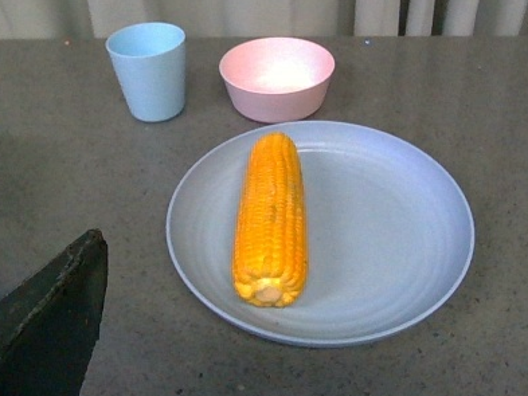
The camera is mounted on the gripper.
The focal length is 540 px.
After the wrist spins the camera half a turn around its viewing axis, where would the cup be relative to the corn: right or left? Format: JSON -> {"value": "right"}
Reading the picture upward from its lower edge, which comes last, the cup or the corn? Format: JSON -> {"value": "the cup"}
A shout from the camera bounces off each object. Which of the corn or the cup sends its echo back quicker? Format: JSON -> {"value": "the corn"}
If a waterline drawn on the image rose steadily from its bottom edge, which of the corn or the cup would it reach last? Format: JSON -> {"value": "the cup"}
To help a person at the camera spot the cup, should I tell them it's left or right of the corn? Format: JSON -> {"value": "left"}
